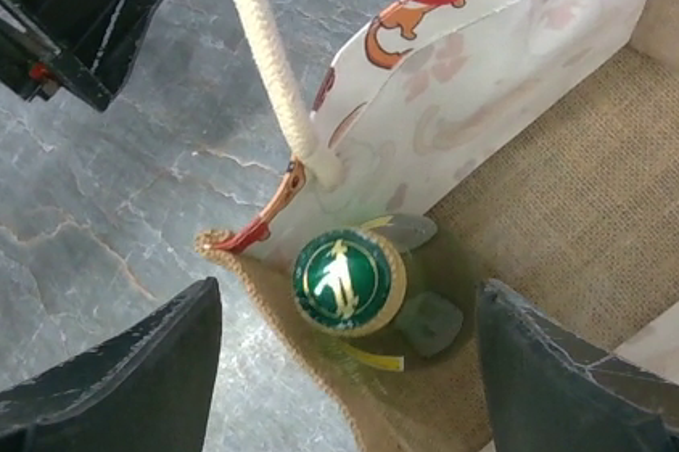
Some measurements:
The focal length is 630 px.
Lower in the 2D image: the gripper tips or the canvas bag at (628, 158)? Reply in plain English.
In the 2D image, the gripper tips appear lower than the canvas bag at (628, 158).
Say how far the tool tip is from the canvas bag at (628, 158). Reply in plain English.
Looks like 227 millimeters.
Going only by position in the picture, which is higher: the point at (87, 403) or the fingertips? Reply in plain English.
The fingertips are higher in the picture.
